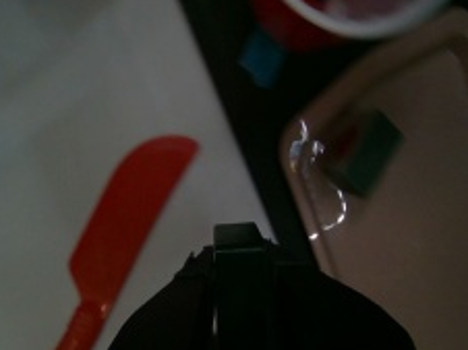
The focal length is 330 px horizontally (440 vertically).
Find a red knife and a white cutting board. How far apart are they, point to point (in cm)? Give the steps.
Red knife: pixel (112, 241), depth ≈ 22.9 cm
White cutting board: pixel (71, 88), depth ≈ 21.6 cm
Gap in the image plane ≈ 8.1 cm
Depth gap = 22.9 − 21.6 = 1.3 cm
Distance = √(gap in the image plane² + depth gap²) = √(8.1² + 1.3²) = 8.2 cm
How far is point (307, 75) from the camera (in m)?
0.222
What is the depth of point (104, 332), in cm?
23.8
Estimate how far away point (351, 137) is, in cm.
20.9
